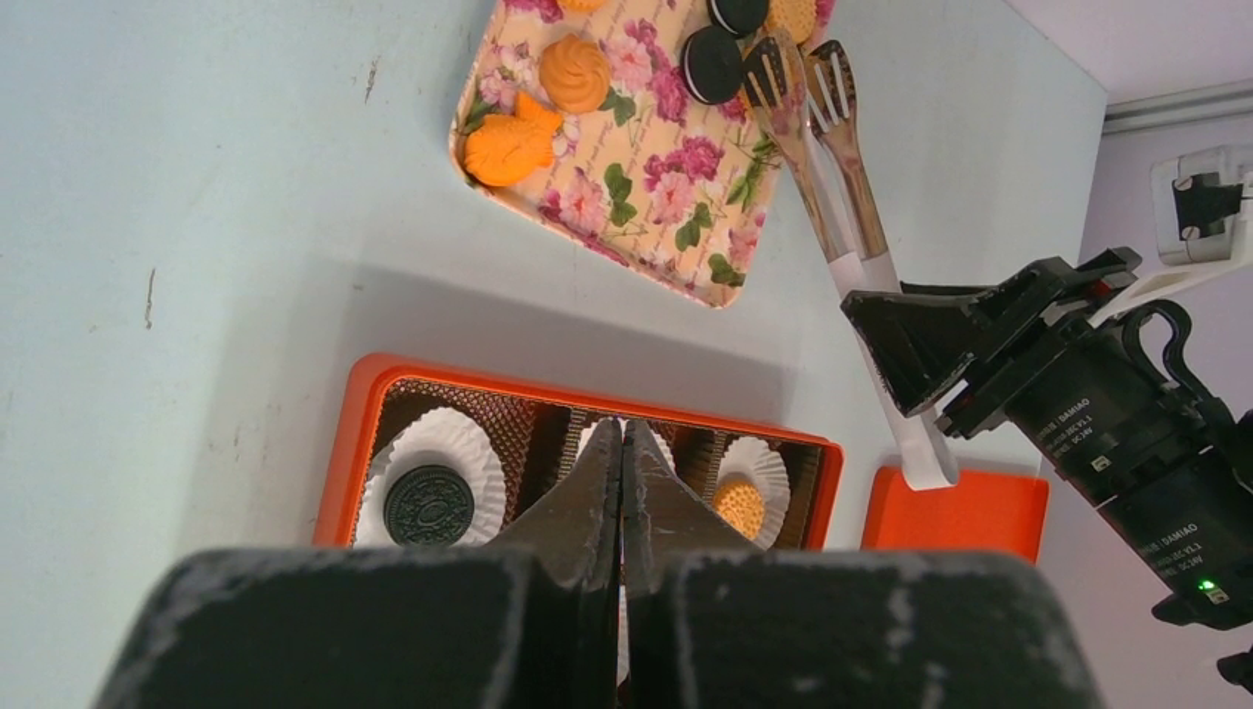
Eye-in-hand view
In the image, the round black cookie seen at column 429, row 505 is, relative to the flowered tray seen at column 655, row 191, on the left.
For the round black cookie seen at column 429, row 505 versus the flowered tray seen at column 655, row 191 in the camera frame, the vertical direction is down.
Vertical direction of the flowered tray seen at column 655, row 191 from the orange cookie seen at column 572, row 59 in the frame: down
